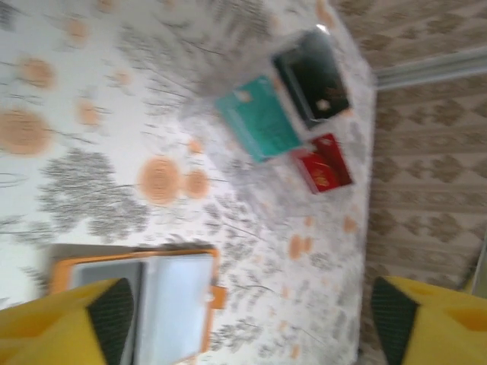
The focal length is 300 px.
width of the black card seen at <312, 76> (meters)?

I'd put it at 0.053 m.

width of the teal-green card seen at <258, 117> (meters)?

I'd put it at 0.053 m.

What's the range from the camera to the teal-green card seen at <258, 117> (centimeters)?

Estimated at 28.8 cm.

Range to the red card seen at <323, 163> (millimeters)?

Estimated at 345 mm.

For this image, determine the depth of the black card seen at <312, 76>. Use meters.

0.286 m.

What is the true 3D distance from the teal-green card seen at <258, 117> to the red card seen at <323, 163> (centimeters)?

Around 10.5 cm.

